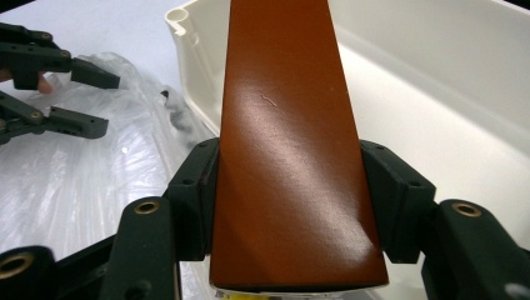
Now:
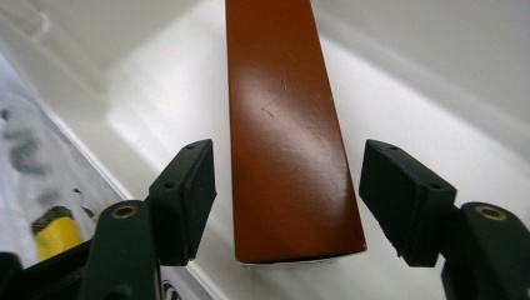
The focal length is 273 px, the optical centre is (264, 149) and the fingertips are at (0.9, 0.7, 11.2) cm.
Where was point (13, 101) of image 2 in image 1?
[170, 86]
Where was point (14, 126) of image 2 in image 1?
[171, 101]
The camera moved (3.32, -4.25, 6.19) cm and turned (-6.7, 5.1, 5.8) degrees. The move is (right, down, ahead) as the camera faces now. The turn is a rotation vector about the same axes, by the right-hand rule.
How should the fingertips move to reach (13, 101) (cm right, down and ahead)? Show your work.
Match in image 1: (170, 86)
Lens distortion: small
With the camera's turn undone = (170, 86) rotated by (6.7, -5.1, -5.8) degrees = (130, 60)
Disparity in x = 130 - 13 = 117 px
Pixels from centre = 130 - 264 = -134 px
Depth = (focal length * move right - pixels from centre * move ahead) / disparity = (273 * 3.32 - (-134) * 6.19) / 117 = (906.36 - (-829.46)) / 117 = 1735.82 / 117 = 14.8 cm
Right of the camera ≈ -13.8 cm
Down from the camera ≈ -2.6 cm
Offset = (right, down, depth) - fingertips = (-13.8, -2.6, 14.8) - (0.9, 0.7, 11.2) = (-14.7, -3.3, 3.6) cm
If I closed now, would that point be between the fingertips? no
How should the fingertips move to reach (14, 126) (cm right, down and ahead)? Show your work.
Match in image 1: (171, 101)
Lens distortion: small
With the camera's turn undone = (171, 101) rotated by (6.7, -5.1, -5.8) degrees = (134, 77)
Disparity in x = 134 - 14 = 120 px
Pixels from centre = 134 - 264 = -130 px
Depth = (focal length * move right - pixels from centre * move ahead) / disparity = (273 * 3.32 - (-130) * 6.19) / 120 = (906.36 - (-804.7)) / 120 = 1711.06 / 120 = 14.3 cm
Right of the camera ≈ -13.3 cm
Down from the camera ≈ -1.2 cm
Offset = (right, down, depth) - fingertips = (-13.3, -1.2, 14.3) - (0.9, 0.7, 11.2) = (-14.2, -1.9, 3.1) cm
If I closed now, would that point be between the fingertips? no
